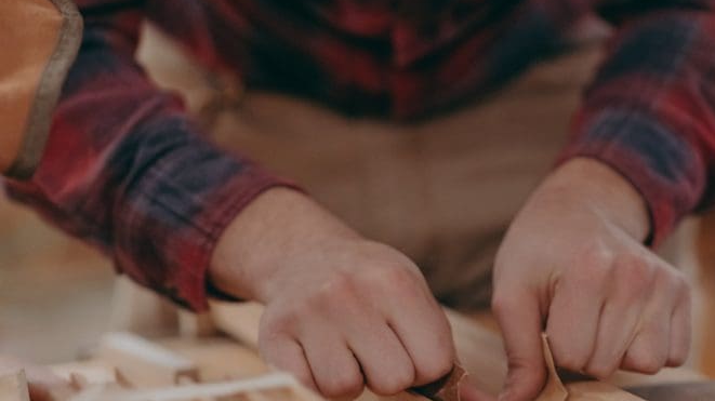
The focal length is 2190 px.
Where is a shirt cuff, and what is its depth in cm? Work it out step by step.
Pixel: (212, 232)
Opposite edges: (175, 301), (257, 166)
Apparent size = sqrt((257 - 175)**2 + (301 - 166)**2) = 158 px
Actual size ~ 10.7 cm
Depth = focal length * actual size / apparent size = 2190 * 10.7 / 158 = 148.3 cm
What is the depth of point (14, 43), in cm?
131.1
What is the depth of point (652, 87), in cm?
159.8
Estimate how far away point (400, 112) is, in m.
1.756
